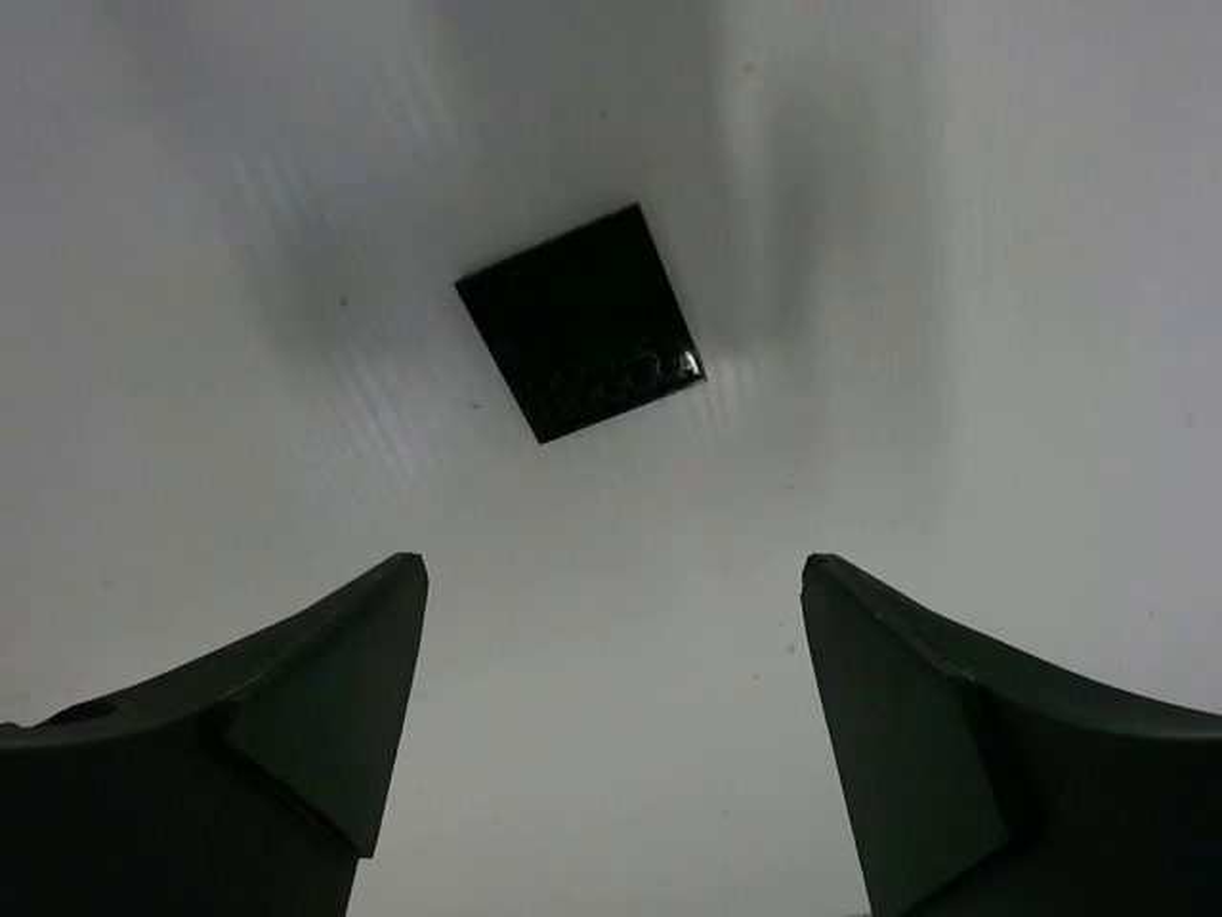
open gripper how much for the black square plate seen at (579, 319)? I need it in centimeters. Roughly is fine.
Somewhere near 5 cm.
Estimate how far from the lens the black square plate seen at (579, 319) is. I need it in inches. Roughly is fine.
That's 7 in.
